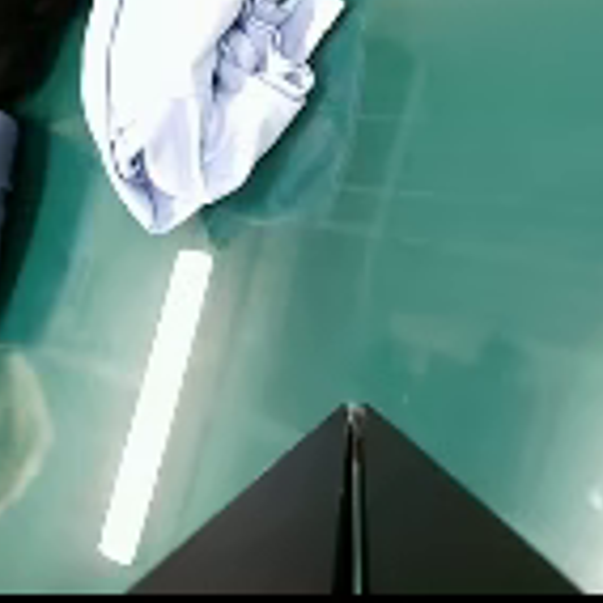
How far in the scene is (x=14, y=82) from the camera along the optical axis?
0.845 m

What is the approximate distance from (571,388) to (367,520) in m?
0.355

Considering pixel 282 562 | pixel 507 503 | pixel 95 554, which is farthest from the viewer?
pixel 95 554

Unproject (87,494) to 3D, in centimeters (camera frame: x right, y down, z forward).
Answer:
(-15.3, 13.8, 69.6)

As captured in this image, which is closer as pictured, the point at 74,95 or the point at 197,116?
the point at 197,116

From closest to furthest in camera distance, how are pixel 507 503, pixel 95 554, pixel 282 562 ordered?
1. pixel 282 562
2. pixel 507 503
3. pixel 95 554

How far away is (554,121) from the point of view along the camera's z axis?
50.3 centimetres

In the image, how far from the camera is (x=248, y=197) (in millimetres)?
644

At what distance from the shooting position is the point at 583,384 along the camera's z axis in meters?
0.464

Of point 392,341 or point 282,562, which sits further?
point 392,341

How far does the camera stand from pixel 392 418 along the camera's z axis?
532 millimetres

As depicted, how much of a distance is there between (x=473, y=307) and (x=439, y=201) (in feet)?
0.219

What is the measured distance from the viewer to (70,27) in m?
0.832

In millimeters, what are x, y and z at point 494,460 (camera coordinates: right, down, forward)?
(97, 80, 488)

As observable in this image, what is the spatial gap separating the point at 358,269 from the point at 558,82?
0.500 feet

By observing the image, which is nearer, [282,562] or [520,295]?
[282,562]

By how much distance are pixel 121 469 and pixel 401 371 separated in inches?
9.55

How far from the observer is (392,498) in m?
0.127

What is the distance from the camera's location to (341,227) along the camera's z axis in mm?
584

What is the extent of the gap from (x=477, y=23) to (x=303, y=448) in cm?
44.9

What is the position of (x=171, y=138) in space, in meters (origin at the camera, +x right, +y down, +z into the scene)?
(-0.079, -0.100, 0.592)

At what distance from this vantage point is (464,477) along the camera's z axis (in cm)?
49.7

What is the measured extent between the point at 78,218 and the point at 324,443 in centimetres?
65.2
